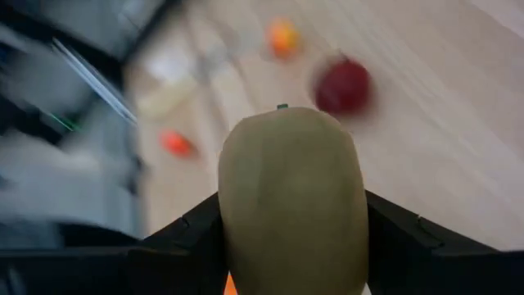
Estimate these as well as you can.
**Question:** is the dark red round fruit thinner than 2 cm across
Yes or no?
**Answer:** No.

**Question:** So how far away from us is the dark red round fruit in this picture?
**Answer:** I'd estimate 19.5 cm.

